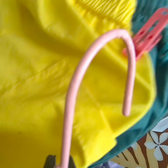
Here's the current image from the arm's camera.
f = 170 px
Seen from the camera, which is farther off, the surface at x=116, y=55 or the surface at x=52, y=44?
The surface at x=52, y=44 is the farther one.
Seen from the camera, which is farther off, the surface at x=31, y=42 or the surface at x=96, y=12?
The surface at x=31, y=42 is the farther one.
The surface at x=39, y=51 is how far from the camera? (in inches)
Estimated at 7.2 inches.
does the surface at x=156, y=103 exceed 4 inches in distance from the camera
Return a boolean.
true
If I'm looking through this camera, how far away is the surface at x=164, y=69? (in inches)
It's roughly 7.2 inches from the lens.
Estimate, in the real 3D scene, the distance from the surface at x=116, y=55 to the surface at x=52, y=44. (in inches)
Somewhere around 3.0 inches.
